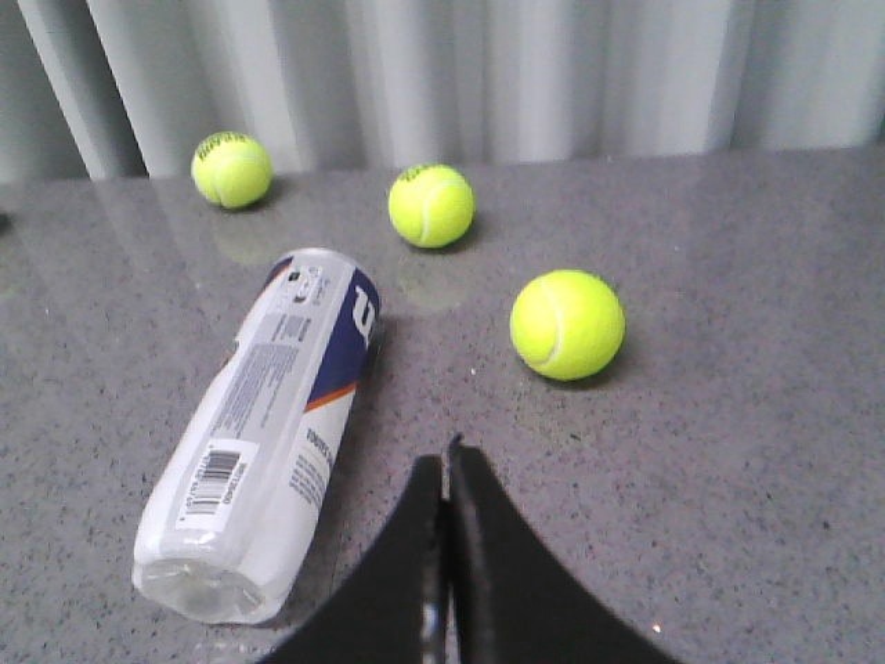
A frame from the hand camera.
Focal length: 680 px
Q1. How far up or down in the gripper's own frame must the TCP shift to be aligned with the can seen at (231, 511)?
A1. In the gripper's frame, the vertical correction needed to align with the can seen at (231, 511) is 0.103 metres down.

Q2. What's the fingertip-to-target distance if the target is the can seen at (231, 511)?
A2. The gap from the gripper tips to the can seen at (231, 511) is around 0.194 metres.

